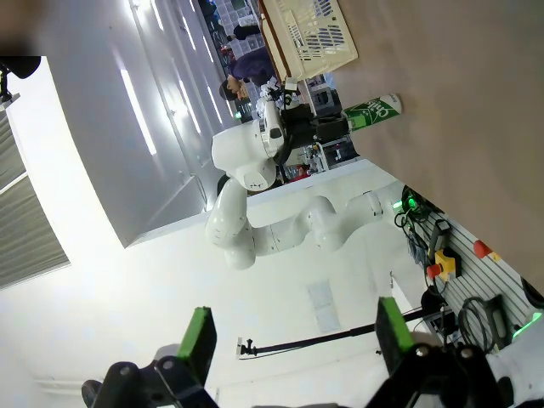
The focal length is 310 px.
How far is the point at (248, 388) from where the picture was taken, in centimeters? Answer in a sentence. The distance from the camera to the point at (248, 388) is 263 centimeters.
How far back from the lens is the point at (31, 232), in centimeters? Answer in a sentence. In camera coordinates, the point at (31, 232) has a depth of 230 centimeters.
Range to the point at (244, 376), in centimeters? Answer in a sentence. The point at (244, 376) has a depth from the camera of 268 centimeters.
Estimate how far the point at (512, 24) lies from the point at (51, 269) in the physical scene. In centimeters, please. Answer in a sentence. In the real scene, the point at (51, 269) and the point at (512, 24) are separated by 324 centimeters, point to point.
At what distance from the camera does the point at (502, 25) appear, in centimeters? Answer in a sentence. The point at (502, 25) is at a depth of 22 centimeters.
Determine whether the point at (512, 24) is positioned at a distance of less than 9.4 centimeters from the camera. no
